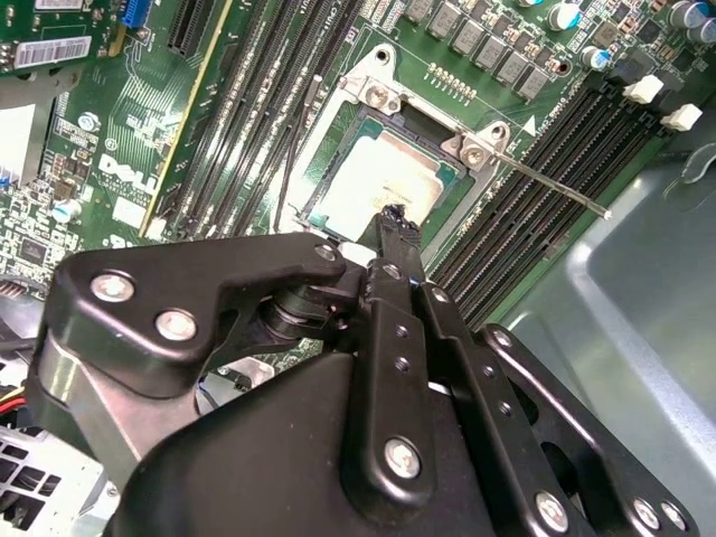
Tell me the distance from the viewpoint to the surface at x=278, y=201. Answer in cm.
19.8

What's the length of the vector from the surface at x=246, y=371 to the surface at x=115, y=378 (cm)?
19.2

what is distance between the surface at x=502, y=391 and the surface at x=57, y=36
Answer in cm.
15.2

Please tell me the depth of the surface at x=150, y=285 as seen from the camera. Answer in cm.
7.3

Measure the straight-line distance from the surface at x=656, y=118 to the surface at x=278, y=201. Answer in cm.
15.4

